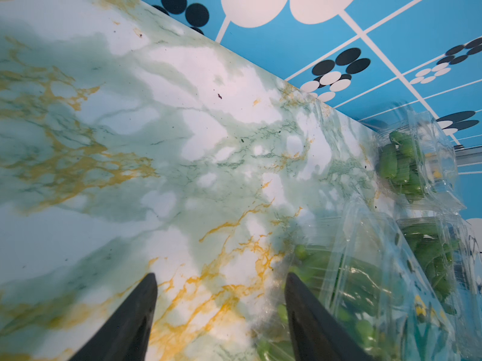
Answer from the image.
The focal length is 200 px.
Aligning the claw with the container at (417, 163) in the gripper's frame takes 31.6 cm to the right and 4.9 cm down.
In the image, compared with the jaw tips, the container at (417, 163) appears higher.
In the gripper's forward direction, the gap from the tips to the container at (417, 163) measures 22.6 cm.
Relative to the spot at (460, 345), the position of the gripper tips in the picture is higher.
